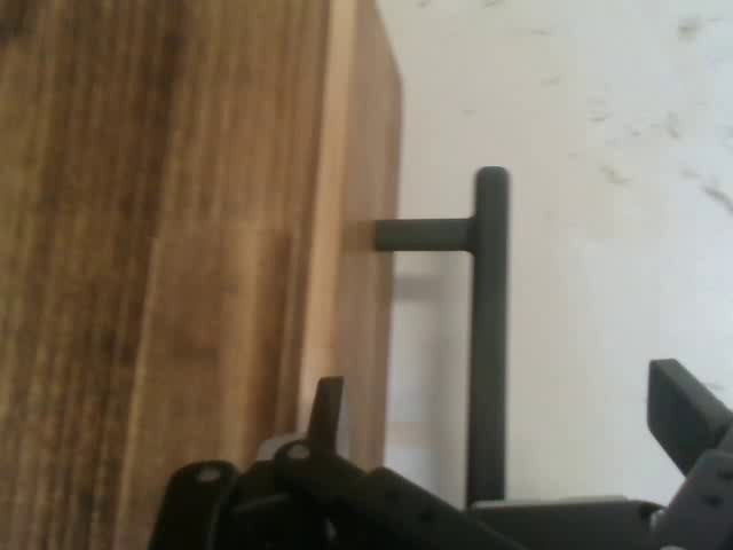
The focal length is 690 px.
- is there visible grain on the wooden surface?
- yes, grain is visible
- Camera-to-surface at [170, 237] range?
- About 22.5 cm.
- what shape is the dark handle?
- straight bar, T-shaped at the post
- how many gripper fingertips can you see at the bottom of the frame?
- There are two gripper fingertips in view.
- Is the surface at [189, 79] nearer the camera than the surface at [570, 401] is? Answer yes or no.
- Yes.
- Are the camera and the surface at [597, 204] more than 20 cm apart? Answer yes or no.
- Yes.
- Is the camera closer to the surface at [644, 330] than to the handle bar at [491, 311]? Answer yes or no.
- No.
